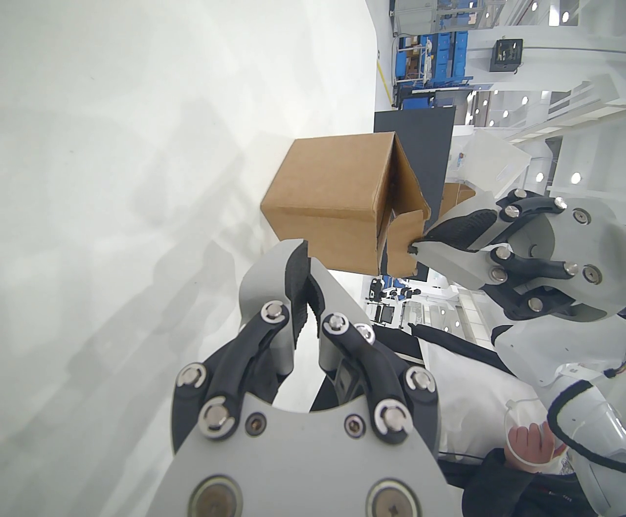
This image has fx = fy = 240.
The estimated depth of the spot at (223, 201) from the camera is 13.5 cm.
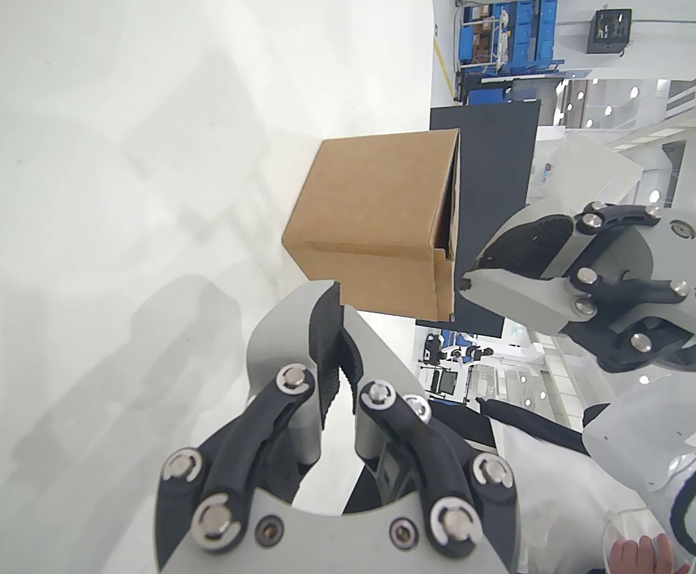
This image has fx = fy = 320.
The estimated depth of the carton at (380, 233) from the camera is 15.8 cm.
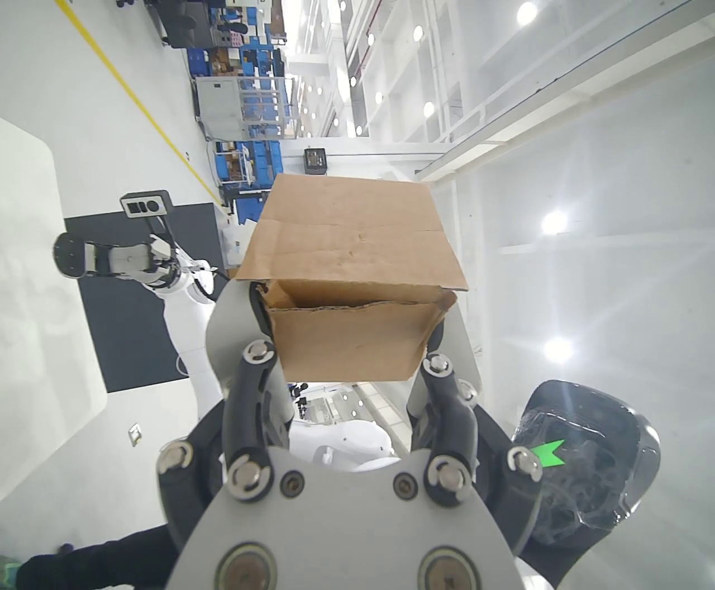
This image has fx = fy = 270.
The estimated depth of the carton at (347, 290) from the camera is 9.9 cm.
